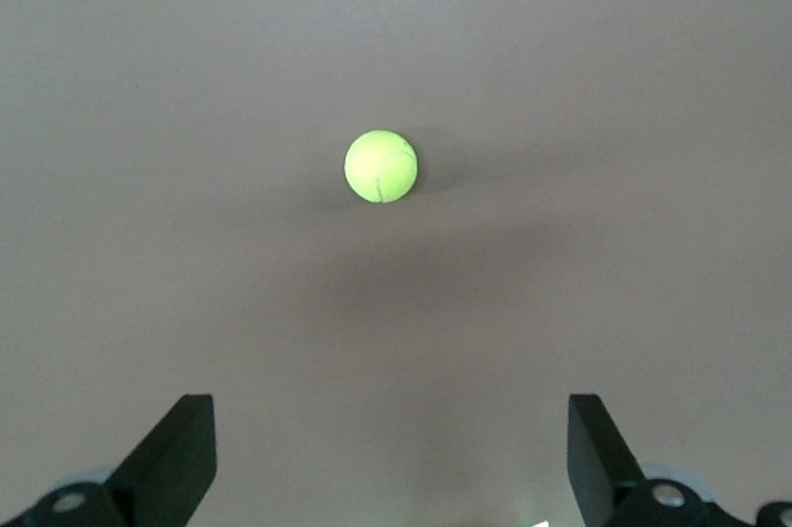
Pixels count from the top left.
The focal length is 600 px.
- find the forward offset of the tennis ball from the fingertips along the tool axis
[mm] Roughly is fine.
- Roughly 369 mm.
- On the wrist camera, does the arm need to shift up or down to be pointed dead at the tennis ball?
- Up.
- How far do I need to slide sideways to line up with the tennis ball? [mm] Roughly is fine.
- Left by 35 mm.
